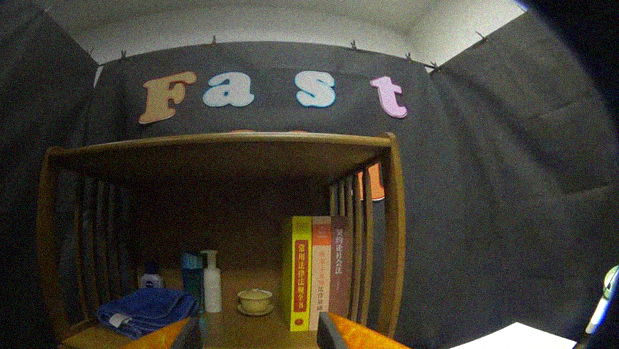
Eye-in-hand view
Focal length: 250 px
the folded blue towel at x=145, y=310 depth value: 13.1 inches
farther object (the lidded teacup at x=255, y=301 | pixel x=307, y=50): pixel x=307, y=50
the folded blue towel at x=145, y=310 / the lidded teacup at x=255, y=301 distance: 9.8 inches
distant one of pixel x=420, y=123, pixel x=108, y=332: pixel x=420, y=123
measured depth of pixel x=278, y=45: 47.0 inches
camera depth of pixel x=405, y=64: 52.9 inches
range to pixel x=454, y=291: 37.9 inches
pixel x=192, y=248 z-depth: 22.7 inches
